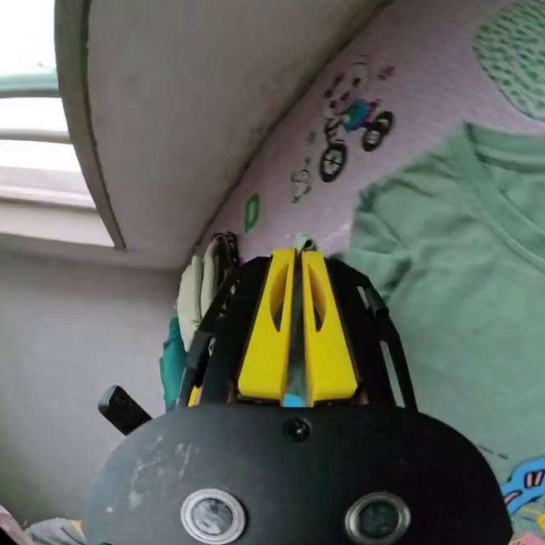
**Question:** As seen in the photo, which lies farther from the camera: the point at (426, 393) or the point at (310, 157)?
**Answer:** The point at (310, 157).

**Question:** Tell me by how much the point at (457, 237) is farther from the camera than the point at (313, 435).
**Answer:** Approximately 4.1 inches.

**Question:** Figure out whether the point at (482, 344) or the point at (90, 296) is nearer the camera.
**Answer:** The point at (482, 344).

